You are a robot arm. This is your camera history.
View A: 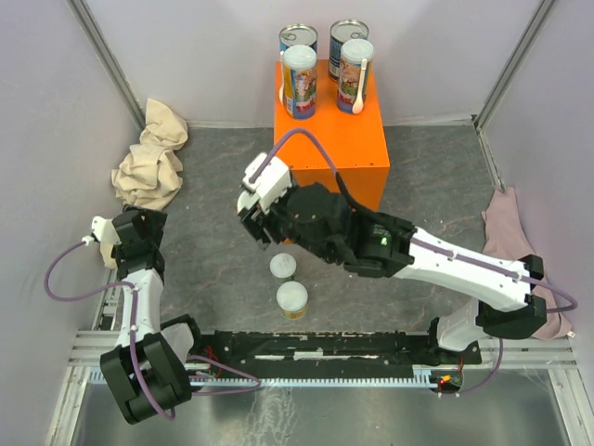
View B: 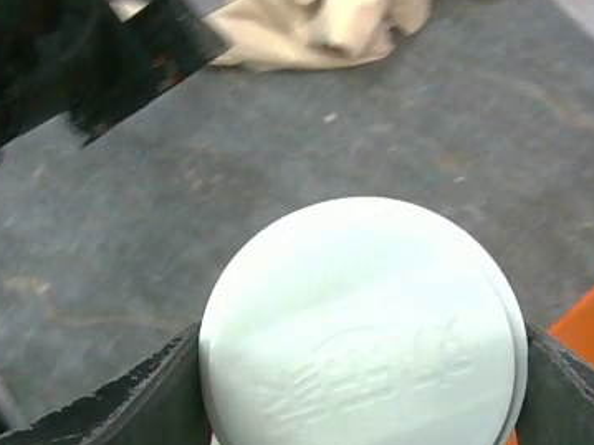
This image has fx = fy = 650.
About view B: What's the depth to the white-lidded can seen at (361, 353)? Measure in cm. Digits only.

12.8

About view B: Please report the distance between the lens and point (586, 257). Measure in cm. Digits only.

59.3

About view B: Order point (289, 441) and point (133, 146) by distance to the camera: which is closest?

point (289, 441)

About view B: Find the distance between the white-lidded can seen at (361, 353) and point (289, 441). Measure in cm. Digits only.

2.3

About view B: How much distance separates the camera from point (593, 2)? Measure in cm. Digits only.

73.4

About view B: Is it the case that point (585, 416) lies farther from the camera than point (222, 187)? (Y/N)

N

